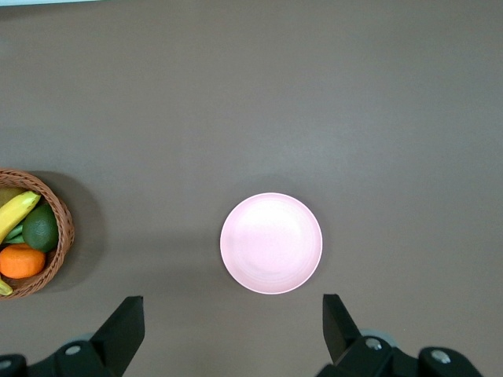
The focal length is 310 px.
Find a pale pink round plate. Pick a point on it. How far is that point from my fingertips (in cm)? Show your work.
Where the fingertips would meet: pixel (233, 300), depth ≈ 16.4 cm
Pale pink round plate: pixel (271, 243), depth ≈ 60.3 cm
Ahead = object depth - fingertip depth = 60.3 - 16.4 = 43.9 cm
Right of the fingertips ≈ 4.7 cm
Down from the fingertips ≈ 4.6 cm
Straight-line distance = √(ahead² + right² + down²) = √(43.9² + 4.7² + 4.6²) = 44.4 cm
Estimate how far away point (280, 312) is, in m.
0.610
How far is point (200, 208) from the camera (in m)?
0.614
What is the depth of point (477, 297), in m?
0.597
